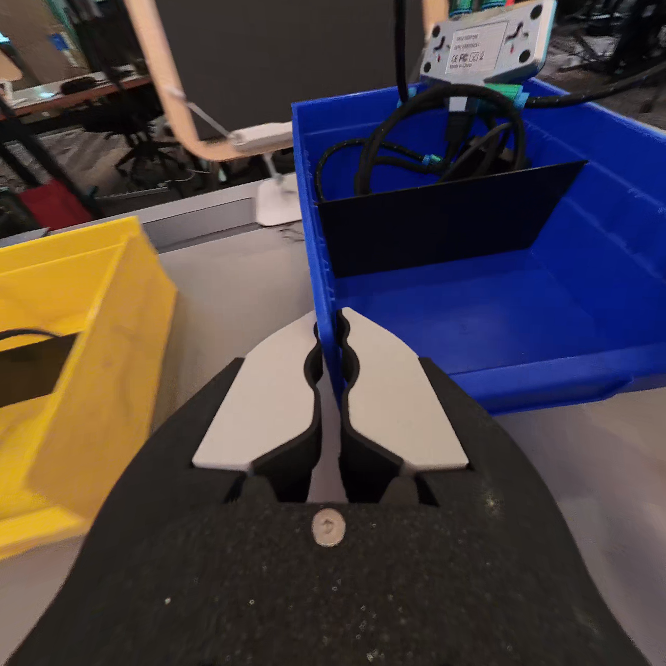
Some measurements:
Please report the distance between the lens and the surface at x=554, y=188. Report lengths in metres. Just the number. 0.209
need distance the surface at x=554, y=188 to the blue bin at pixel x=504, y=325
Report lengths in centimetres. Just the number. 10.8
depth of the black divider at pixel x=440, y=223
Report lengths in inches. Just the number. 8.8
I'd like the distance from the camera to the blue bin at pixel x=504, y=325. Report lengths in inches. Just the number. 8.4
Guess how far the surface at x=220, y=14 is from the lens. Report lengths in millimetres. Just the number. 300
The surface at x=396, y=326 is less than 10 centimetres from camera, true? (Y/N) N
